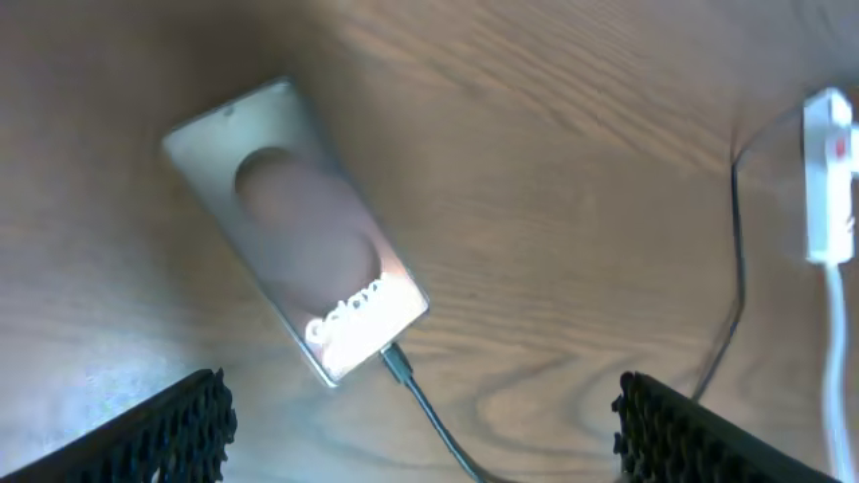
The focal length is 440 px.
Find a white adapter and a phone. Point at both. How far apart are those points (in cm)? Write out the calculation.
White adapter: at (830, 132), depth ≈ 51.4 cm
Phone: at (251, 153), depth ≈ 23.7 cm
Offset in the image plane ≈ 57.8 cm
Depth offset = 51.4 - 23.7 = 27.7 cm
Total distance = √(offset in the image plane² + depth offset²) = √(57.8² + 27.7²) = 64.1 cm
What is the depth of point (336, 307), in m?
0.252
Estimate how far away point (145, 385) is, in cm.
21.4
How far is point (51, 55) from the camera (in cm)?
20.6
